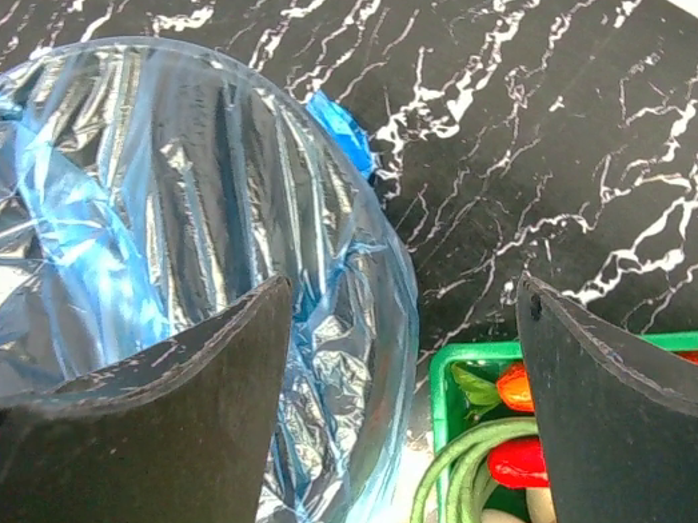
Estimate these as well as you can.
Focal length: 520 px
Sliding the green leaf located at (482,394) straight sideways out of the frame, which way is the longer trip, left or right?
Left
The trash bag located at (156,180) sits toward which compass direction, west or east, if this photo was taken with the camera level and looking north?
West
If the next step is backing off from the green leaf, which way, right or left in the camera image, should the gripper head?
Left
